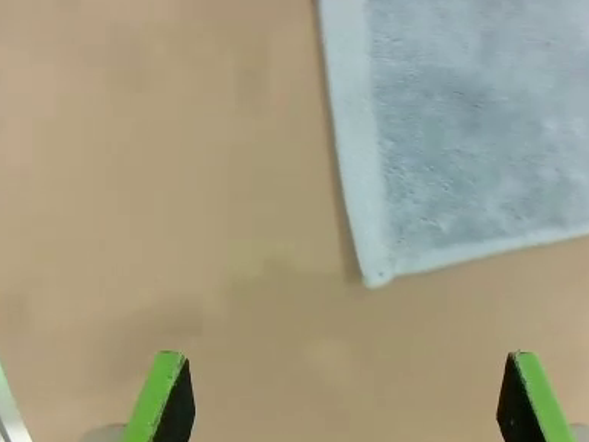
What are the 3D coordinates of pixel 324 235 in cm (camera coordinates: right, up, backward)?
(1.3, -0.6, -24.0)

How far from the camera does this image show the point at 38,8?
0.192 m

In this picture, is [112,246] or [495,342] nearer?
[112,246]

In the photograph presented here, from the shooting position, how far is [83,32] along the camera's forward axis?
0.198 meters

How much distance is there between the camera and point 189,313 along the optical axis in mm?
242

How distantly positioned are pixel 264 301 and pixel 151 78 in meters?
0.108

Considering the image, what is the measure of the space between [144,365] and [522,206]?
195 mm

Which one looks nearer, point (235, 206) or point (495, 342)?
point (235, 206)

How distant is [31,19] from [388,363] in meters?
0.227

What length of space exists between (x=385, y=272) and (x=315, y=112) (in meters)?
0.080

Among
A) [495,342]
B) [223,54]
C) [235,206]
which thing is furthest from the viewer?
[495,342]

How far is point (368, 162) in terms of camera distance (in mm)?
232

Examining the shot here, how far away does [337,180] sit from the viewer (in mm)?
233

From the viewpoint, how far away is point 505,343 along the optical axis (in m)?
0.275

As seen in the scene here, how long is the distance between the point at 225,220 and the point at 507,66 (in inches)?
5.55

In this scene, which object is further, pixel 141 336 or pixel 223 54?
pixel 141 336

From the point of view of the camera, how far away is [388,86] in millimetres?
222

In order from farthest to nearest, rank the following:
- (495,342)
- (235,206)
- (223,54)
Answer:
(495,342)
(235,206)
(223,54)

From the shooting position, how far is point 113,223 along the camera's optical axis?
22.4 centimetres

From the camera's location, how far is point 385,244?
245 millimetres

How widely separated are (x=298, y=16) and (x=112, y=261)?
0.421ft

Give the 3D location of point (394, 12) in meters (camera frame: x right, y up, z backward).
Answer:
(0.040, 0.085, -0.213)

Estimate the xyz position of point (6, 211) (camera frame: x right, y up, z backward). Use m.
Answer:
(-0.124, 0.004, -0.215)
